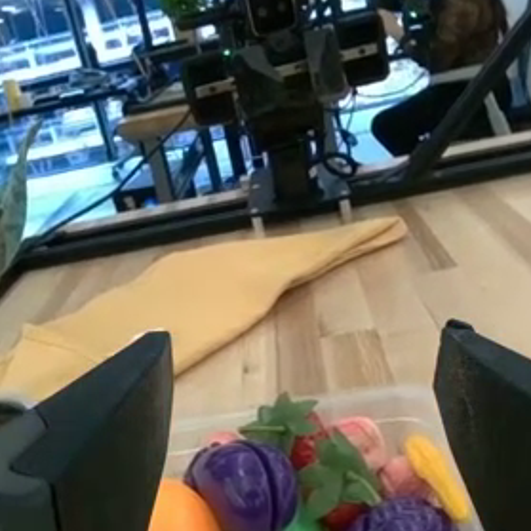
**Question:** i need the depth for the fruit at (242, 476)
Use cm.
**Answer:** I'd estimate 24.0 centimetres.

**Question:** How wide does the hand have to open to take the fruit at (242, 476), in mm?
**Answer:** It's about 36 millimetres across.

